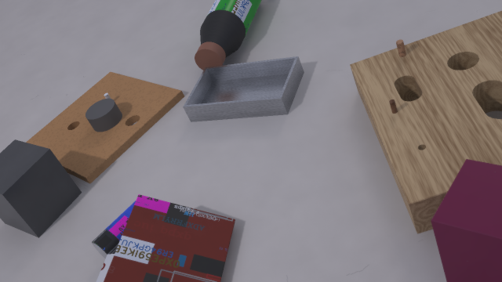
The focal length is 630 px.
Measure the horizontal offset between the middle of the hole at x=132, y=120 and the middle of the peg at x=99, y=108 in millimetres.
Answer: 33
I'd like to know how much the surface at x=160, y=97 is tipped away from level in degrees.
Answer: 0
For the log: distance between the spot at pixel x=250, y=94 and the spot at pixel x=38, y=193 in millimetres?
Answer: 218
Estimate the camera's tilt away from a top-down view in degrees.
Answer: 53
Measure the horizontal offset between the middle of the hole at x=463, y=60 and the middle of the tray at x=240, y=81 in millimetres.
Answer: 211
